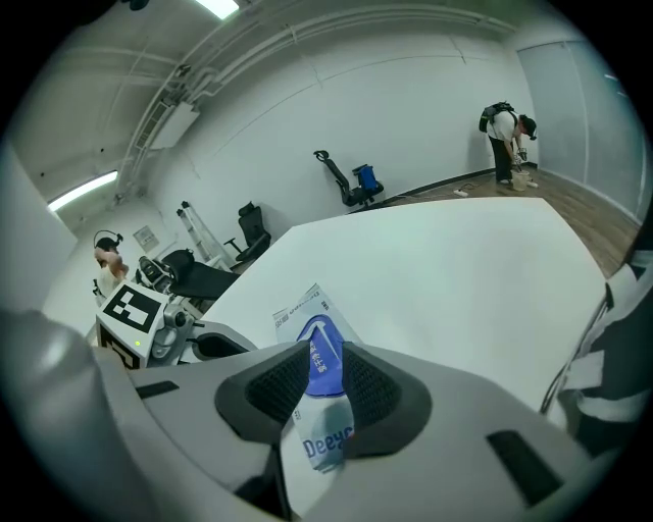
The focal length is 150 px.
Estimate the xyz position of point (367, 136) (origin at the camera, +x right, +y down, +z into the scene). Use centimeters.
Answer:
(57.7, -185.6, 177.0)

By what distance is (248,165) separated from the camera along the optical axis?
6.674ft

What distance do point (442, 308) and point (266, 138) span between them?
9.045 feet

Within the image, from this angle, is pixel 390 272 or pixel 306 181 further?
pixel 306 181

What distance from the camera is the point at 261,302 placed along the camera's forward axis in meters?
0.341

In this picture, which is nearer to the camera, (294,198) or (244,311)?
(244,311)

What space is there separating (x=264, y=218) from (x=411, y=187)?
2546mm

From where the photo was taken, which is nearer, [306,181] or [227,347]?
[227,347]

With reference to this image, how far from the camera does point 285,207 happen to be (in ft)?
7.981

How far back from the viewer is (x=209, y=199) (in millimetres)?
2319

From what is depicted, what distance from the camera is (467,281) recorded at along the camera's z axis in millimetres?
160

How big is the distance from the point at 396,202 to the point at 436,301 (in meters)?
2.511

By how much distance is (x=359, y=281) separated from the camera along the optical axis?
0.838 ft

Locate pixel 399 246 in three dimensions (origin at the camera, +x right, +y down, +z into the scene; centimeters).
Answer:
(13.8, -3.8, 27.8)

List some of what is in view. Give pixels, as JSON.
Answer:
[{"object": "person", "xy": [504, 138]}, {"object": "wet wipes pack", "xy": [294, 311]}]

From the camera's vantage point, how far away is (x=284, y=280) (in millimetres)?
369

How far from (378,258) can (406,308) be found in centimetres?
12.0

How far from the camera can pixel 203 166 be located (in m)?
1.977
